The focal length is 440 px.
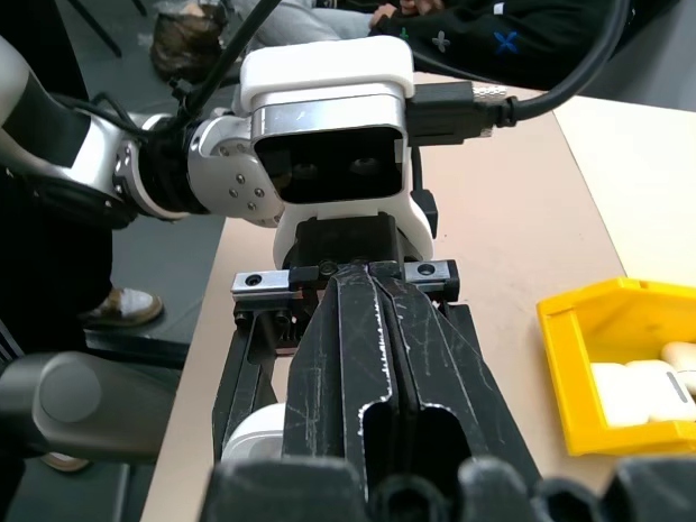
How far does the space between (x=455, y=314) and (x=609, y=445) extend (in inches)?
8.14

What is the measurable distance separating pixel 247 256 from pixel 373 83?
291 mm

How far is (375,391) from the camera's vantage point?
6.0 centimetres

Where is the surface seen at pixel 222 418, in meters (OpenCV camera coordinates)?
(-0.031, 0.039, 0.110)

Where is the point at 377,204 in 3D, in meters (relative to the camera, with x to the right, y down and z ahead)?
(0.010, -0.020, 0.156)

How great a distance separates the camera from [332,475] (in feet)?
0.142

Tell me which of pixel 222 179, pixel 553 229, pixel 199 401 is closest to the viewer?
pixel 222 179

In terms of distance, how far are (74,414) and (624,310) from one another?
0.456m

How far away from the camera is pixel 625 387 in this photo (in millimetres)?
314

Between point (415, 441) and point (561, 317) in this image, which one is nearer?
point (415, 441)

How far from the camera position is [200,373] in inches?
12.64

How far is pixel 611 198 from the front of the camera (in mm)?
502

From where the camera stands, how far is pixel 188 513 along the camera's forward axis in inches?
10.40

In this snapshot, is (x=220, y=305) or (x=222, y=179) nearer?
(x=222, y=179)

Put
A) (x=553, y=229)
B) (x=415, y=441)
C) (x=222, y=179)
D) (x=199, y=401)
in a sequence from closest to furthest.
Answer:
(x=415, y=441) → (x=222, y=179) → (x=199, y=401) → (x=553, y=229)

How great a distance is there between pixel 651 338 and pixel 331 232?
12.71 inches

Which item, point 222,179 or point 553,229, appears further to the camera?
point 553,229

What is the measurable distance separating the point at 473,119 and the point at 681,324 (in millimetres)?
314

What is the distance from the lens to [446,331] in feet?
0.242

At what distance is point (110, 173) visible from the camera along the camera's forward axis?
10.87 inches

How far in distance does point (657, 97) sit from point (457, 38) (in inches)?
18.61

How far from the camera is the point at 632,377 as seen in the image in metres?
0.320

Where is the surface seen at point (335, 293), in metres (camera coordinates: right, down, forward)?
(-0.002, 0.006, 0.081)
